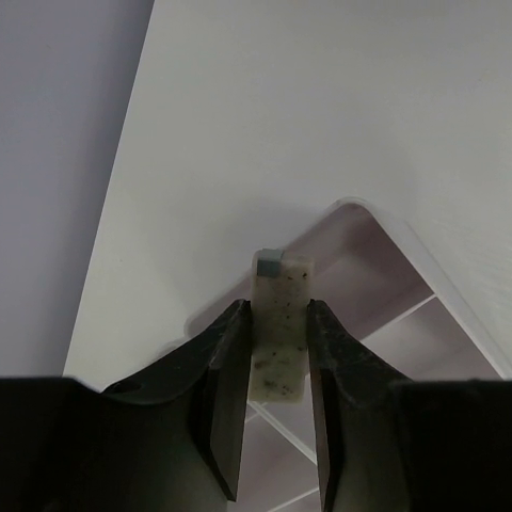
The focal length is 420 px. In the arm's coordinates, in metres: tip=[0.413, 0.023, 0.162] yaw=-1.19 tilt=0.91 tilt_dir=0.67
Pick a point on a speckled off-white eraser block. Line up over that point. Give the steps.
Speckled off-white eraser block: pixel (281, 284)
Spot straight below the gripper: (279, 307)
Error right in the image ≈ 0.005 m
Error up in the image ≈ 0.010 m
Image right, in the arm's axes = (cos(yaw), sin(yaw)) = (cos(-1.19), sin(-1.19)) = (0.372, -0.928)
Image up, in the arm's axes = (-sin(yaw), cos(yaw)) = (0.928, 0.372)
Move = error right * image right + error up * image up = 0.005 * (0.372, -0.928) + 0.010 * (0.928, 0.372) = (0.011, -0.001) m
Goal = tip + move = (0.413, 0.023) + (0.011, -0.001) = (0.424, 0.022) m
Length of the move = sqrt(0.011^2 + (-0.001)^2) = 0.011 m
Already lined up (within 0.02 m)? 0.011 < 0.02, so yes
